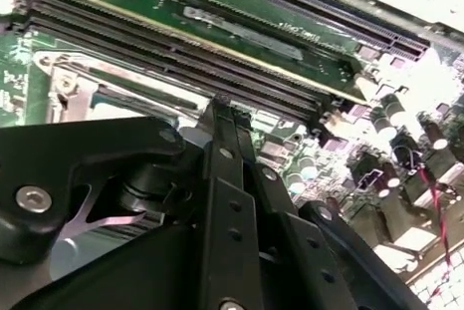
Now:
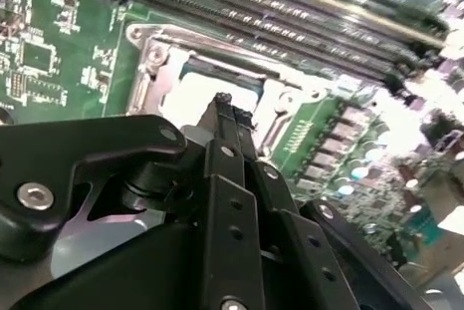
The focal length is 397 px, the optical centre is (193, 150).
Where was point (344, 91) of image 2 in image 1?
[264, 124]
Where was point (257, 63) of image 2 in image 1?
[172, 94]
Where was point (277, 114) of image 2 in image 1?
hidden
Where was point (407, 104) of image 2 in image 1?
[322, 144]
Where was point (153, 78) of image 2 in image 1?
[65, 106]
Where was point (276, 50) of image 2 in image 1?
[188, 83]
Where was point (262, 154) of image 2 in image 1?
hidden
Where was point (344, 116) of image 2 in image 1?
[263, 150]
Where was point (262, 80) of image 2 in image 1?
[177, 111]
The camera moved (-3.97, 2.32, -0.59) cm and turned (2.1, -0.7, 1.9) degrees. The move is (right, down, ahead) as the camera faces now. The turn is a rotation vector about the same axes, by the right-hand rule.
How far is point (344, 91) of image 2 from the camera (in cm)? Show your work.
Same point in image 1: (264, 124)
Lens distortion: small
Without the rotation = (264, 124) rotated by (-2.1, 0.7, -1.9) degrees = (268, 136)
Disparity in x = 268 - 344 = -76 px
Pixels from centre = 268 - 193 = 75 px
Depth = (focal length × move right - pixels from centre × move ahead) / disparity = (397 × (-3.97) - 75 × (-0.59)) / (-76) = (-1576.09 - (-44.25)) / (-76) = -1531.84 / (-76) = 20.2 cm
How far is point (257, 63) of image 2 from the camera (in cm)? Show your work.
Same point in image 1: (172, 94)
Lens distortion: small
Without the rotation = (172, 94) rotated by (-2.1, 0.7, -1.9) degrees = (175, 109)
Disparity in x = 175 - 257 = -82 px
Pixels from centre = 175 - 193 = -18 px
Depth = (focal length × move right - pixels from centre × move ahead) / disparity = (397 × (-3.97) - (-18) × (-0.59)) / (-82) = (-1576.09 - 10.62) / (-82) = -1586.71 / (-82) = 19.4 cm
